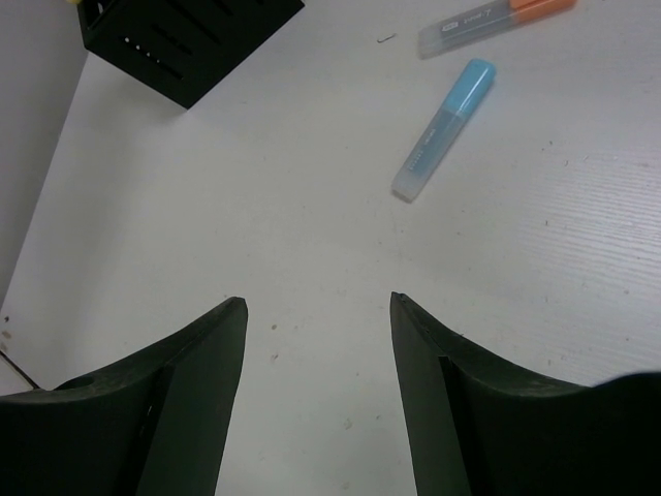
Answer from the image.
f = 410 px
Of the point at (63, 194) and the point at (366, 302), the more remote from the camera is the point at (63, 194).
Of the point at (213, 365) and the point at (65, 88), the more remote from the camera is the point at (65, 88).
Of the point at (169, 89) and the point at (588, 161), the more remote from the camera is the point at (169, 89).
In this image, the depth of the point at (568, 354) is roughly 25.9 cm.
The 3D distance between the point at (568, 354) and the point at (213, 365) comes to 24.1 cm.
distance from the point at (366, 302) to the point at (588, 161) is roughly 18.9 cm
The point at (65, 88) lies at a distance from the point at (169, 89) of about 38.9 cm.
